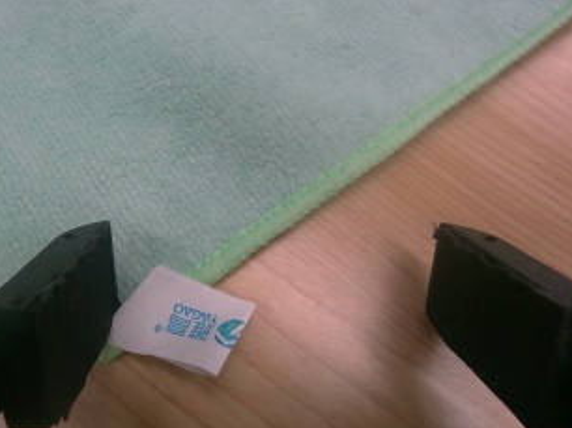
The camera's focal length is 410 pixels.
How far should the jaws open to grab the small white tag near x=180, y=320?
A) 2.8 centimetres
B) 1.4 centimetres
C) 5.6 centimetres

A

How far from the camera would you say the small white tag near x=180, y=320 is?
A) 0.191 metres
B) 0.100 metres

B

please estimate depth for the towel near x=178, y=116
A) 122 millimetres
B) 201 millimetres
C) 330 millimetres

A

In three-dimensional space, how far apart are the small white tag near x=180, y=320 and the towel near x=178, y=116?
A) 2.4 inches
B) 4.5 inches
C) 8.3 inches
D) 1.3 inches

A

